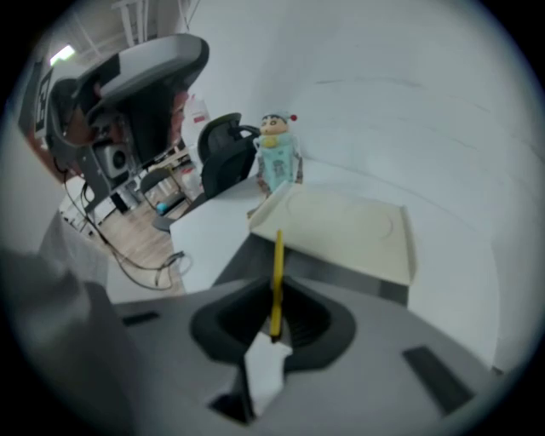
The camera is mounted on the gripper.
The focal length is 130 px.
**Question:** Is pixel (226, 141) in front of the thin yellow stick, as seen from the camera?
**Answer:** no

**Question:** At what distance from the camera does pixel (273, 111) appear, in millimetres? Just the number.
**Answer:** 234

